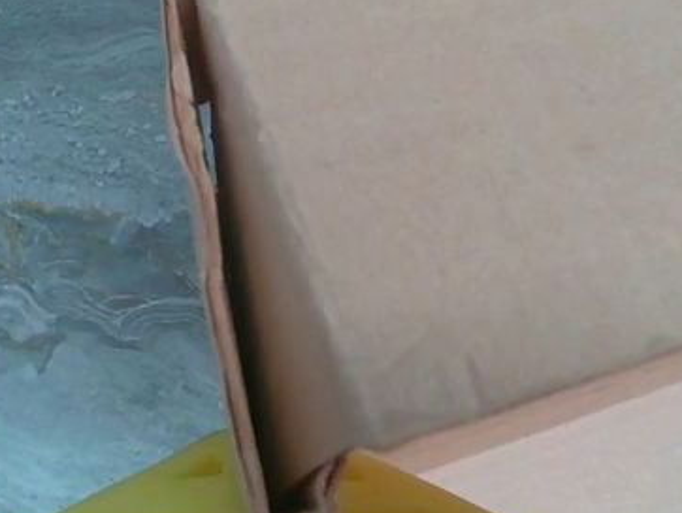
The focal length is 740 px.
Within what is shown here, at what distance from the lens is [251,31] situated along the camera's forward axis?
5.2 centimetres

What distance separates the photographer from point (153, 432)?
0.296 metres

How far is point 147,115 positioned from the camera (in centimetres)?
29.9

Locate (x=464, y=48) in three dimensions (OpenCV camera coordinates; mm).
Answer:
(9, -15, 53)

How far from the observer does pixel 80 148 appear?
292mm

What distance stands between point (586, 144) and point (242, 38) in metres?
0.025

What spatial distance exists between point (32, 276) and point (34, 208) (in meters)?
0.027

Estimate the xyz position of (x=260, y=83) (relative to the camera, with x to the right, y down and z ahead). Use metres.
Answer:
(-0.006, -0.012, 0.051)

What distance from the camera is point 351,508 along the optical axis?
74mm

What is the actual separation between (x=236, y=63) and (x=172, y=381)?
0.263 metres

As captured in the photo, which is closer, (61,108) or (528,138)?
(528,138)

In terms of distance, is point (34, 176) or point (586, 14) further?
point (34, 176)

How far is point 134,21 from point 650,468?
25.0 cm

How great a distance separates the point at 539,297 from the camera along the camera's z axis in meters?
0.048

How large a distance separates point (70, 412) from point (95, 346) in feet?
0.090

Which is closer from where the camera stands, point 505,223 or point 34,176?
point 505,223

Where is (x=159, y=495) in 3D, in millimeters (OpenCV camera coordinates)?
(-18, 24, 75)

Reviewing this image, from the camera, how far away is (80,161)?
291mm

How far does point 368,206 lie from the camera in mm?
49

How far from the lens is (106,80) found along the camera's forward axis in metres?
0.295
